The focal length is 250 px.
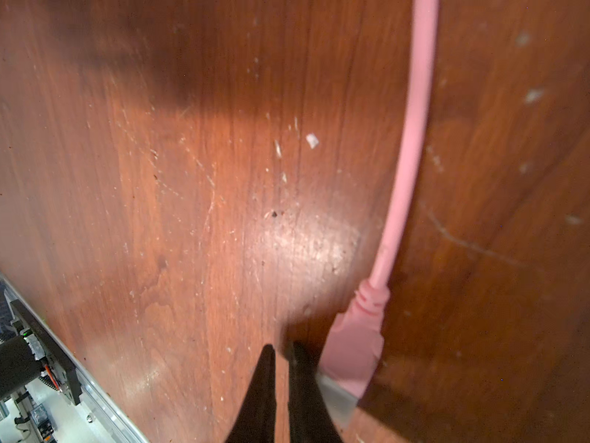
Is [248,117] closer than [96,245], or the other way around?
[248,117]

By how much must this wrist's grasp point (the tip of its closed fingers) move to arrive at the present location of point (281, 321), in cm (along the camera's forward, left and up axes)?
(0.1, -0.1, 1.3)

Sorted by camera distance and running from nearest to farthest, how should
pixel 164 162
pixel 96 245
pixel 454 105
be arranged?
pixel 454 105
pixel 164 162
pixel 96 245

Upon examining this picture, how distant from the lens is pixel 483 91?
5.0 cm

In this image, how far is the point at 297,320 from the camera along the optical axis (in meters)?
0.092

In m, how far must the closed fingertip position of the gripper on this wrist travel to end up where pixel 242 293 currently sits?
0.027

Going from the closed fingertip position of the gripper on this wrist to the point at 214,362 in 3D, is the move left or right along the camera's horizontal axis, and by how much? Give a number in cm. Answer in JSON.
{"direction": "left", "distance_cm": 3.7}

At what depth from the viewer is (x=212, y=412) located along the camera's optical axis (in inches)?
5.83

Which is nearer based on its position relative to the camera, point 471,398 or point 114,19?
point 471,398

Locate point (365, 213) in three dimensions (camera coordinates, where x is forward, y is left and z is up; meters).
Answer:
(0.068, -0.019, 0.002)

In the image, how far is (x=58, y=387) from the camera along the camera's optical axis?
1.087 ft

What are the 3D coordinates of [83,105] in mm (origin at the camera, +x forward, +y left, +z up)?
(123, 111, 57)

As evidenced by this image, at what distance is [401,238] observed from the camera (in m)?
0.065

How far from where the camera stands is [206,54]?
78 millimetres

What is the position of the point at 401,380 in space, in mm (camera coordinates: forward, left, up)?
(78, -32, -45)

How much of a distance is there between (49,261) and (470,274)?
1.104 feet

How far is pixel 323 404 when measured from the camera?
0.218ft

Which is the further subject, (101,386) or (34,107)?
(101,386)

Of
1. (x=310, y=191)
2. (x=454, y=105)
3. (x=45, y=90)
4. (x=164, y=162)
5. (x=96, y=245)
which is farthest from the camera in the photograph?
(x=96, y=245)

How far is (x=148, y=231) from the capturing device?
12.6 centimetres

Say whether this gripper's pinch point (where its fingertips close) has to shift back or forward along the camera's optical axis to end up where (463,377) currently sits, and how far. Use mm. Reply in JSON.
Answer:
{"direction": "back", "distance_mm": 27}

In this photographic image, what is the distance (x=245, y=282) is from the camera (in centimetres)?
10.0

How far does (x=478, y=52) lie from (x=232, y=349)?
0.129m

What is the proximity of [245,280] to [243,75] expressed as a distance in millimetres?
69

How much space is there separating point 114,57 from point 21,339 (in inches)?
17.27

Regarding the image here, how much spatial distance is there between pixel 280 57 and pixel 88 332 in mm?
298

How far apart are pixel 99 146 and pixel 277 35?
0.387 feet
